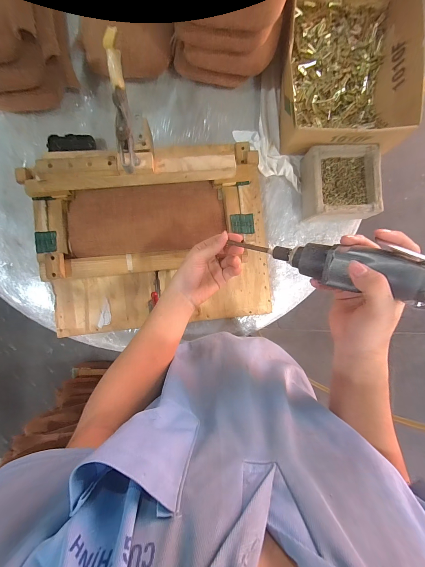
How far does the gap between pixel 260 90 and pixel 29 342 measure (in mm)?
1613

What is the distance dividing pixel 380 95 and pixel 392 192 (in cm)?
115.9

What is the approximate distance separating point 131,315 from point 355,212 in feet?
1.988

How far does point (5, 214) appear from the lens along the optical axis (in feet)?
1.987

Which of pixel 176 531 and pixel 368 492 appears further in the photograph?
pixel 368 492

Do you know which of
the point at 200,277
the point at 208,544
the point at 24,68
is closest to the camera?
the point at 208,544

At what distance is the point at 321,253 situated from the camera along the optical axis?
28.7 cm

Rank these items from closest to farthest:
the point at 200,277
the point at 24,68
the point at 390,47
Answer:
the point at 200,277
the point at 24,68
the point at 390,47

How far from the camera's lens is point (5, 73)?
0.497 m

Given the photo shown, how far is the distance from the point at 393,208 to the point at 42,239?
6.133 ft

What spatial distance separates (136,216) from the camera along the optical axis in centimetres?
56.1

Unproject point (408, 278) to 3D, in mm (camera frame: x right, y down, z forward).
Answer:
(195, -5, 246)

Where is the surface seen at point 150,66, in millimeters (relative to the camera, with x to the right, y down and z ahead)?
(-148, -517, 588)

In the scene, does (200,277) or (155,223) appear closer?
(200,277)

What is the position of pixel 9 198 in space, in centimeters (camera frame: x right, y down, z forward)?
(-50.0, -20.8, 60.8)

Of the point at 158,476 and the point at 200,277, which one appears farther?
the point at 200,277

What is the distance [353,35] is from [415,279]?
764 mm

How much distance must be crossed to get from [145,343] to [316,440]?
0.823ft

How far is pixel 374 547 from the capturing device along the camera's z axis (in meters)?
0.152

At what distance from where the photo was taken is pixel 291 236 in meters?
0.657

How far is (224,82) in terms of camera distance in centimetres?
60.7

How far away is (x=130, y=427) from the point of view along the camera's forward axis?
21.4 cm

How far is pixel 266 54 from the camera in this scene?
545 millimetres
